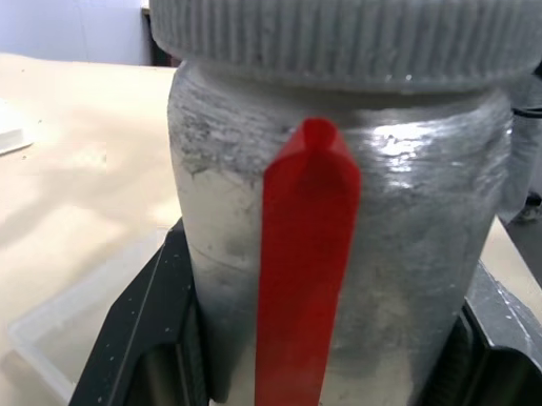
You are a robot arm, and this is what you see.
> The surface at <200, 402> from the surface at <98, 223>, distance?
Around 28.2 cm.
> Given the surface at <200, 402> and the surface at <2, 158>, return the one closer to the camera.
The surface at <200, 402>.
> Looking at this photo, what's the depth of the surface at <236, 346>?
It's roughly 6.2 cm from the lens.
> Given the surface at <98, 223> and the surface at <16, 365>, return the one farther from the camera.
The surface at <98, 223>.
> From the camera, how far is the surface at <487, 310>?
6.3 cm or so.
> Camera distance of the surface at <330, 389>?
Maybe 6.1 cm.
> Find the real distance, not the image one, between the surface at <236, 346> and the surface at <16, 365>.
Close to 20.9 cm.
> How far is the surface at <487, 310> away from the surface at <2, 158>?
I get 45.1 cm.
